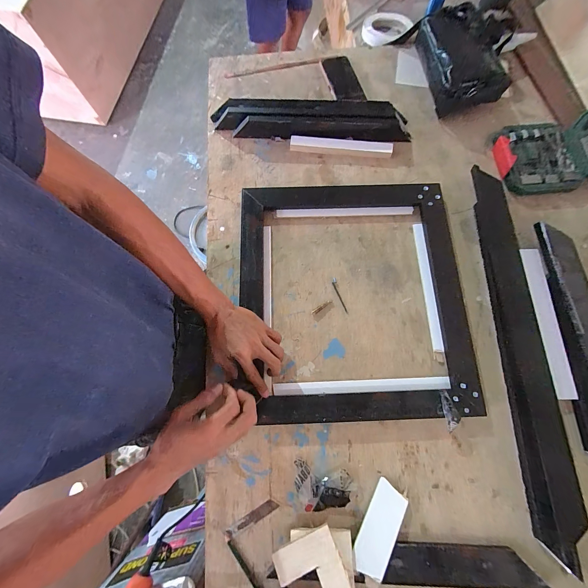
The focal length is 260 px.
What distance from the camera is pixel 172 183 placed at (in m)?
1.549

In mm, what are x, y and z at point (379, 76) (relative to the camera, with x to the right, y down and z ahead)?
(203, -515, 613)

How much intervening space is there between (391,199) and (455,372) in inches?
13.95

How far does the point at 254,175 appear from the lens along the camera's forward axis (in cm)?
56.9

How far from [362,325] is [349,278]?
95mm

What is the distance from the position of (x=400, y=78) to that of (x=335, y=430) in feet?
2.533

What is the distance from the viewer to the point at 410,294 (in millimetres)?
500

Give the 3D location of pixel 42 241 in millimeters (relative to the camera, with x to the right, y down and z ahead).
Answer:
(-203, -42, 206)

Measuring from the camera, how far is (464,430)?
438mm

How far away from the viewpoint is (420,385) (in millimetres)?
448

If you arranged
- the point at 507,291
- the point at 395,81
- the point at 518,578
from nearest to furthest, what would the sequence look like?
the point at 518,578 → the point at 507,291 → the point at 395,81

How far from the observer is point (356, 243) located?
529 mm

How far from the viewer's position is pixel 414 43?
22.60 inches

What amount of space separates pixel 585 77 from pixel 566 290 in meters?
0.493

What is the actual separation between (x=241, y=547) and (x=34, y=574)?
10.09 inches

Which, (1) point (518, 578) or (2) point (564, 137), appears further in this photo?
(2) point (564, 137)

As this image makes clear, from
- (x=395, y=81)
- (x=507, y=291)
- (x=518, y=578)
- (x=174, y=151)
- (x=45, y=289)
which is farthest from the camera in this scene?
(x=174, y=151)

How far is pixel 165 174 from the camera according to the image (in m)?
1.553

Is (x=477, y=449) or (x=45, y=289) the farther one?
(x=477, y=449)

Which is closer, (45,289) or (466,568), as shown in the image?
(45,289)

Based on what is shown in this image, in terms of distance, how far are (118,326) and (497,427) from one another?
58.9 centimetres

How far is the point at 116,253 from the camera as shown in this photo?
28.7 cm

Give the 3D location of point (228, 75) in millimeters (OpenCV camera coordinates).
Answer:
(-166, -549, 646)
